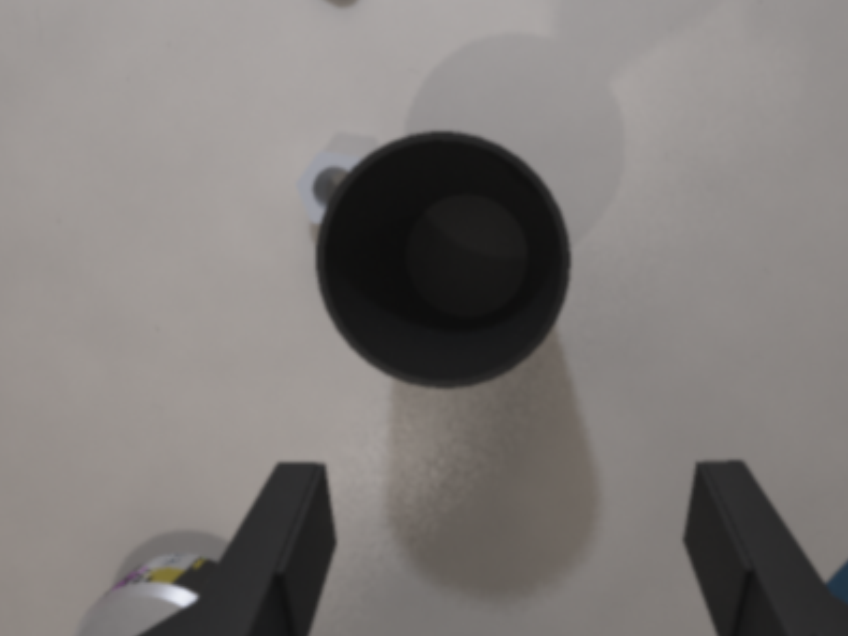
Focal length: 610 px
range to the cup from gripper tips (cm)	18
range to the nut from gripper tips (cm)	21
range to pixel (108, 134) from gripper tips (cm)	29
